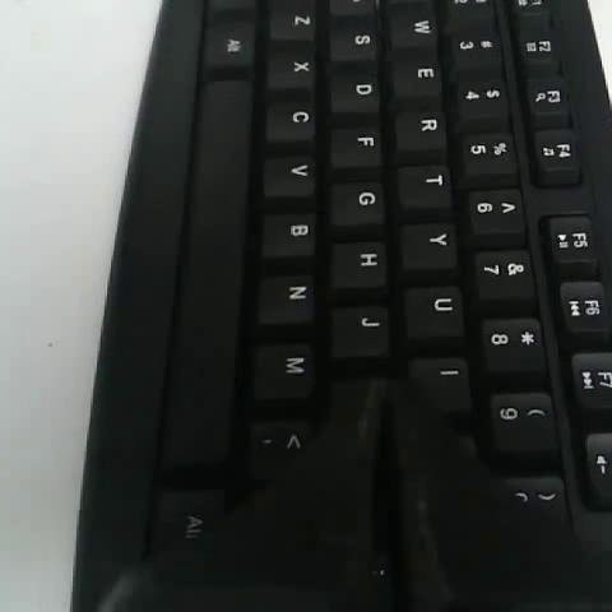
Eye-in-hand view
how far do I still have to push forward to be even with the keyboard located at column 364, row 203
That'd be 7.0 centimetres.
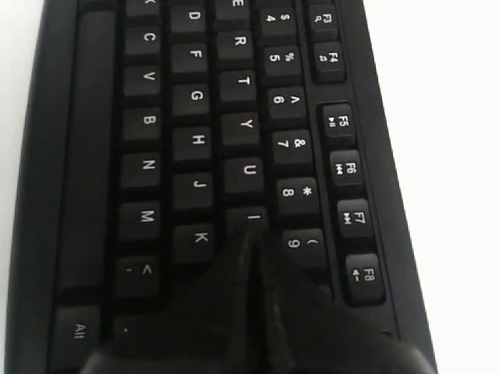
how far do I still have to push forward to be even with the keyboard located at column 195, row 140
That'd be 4.1 centimetres.
